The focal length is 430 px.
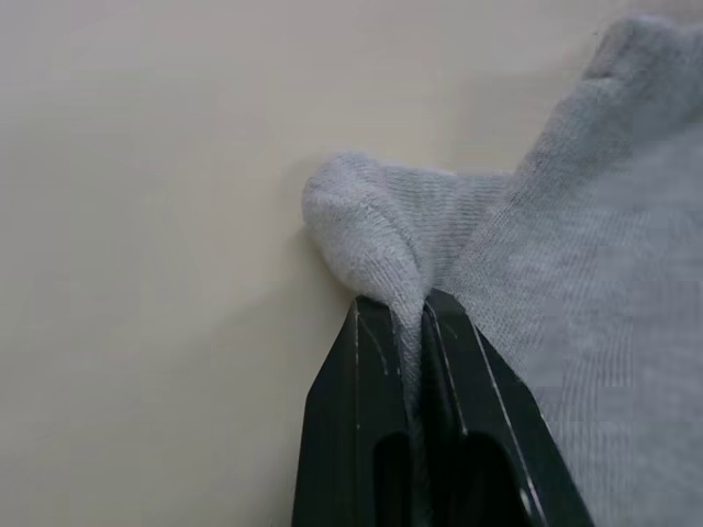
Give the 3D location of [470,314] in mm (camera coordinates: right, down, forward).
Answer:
(25, 11, 91)

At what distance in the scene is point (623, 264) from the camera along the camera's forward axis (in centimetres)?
9.4

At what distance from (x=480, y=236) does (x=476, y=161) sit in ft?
0.05

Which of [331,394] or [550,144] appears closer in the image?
[331,394]

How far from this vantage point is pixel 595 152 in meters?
0.10

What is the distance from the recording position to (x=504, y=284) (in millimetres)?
92

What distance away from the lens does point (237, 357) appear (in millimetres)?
87

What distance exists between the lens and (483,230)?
94 millimetres

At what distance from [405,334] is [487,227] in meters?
0.03

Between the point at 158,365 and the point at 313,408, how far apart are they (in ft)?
0.13

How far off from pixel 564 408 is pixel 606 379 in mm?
12

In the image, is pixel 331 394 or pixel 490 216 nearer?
pixel 331 394

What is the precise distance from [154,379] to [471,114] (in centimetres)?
8.8

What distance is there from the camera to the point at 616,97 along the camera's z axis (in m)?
0.09

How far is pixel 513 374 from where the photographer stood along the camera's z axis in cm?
6.7

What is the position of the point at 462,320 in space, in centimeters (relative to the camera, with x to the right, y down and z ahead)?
(2.1, 1.1, 7.8)

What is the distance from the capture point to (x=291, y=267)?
0.09 metres

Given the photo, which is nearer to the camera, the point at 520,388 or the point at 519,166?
the point at 520,388

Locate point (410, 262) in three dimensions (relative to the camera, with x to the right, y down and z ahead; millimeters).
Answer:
(12, 0, 89)

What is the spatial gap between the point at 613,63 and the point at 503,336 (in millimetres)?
65

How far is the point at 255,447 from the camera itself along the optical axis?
0.265ft
